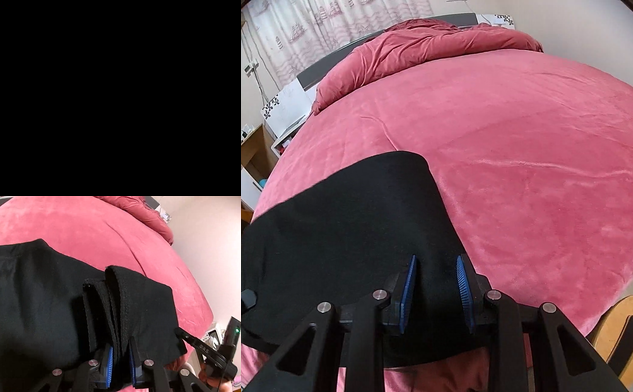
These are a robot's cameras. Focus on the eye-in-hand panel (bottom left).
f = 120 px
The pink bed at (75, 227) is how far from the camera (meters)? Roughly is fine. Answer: 0.29 m
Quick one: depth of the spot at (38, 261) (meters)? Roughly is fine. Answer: 0.14 m
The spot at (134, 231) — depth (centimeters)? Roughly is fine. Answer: 62 cm
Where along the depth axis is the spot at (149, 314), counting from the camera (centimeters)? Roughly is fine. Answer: 21 cm
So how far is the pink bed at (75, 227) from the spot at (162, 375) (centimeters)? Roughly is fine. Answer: 38 cm
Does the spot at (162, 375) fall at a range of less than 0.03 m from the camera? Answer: No
